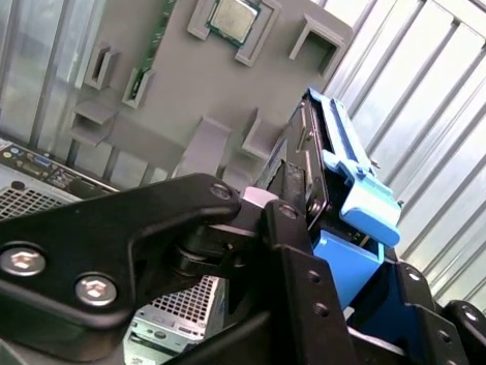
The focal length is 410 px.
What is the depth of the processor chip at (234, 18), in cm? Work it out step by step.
Physical size ≈ 3.4 cm
Edges: (214, 8), (250, 26)
Apparent size = √((250 − 214)² + (26 − 8)²) = 40 px
Distance = focal length × physical size / apparent size = 410 × 3.4 / 40 = 34.9 cm
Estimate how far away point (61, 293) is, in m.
0.063
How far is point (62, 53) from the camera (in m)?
0.387
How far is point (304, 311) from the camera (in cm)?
7.8
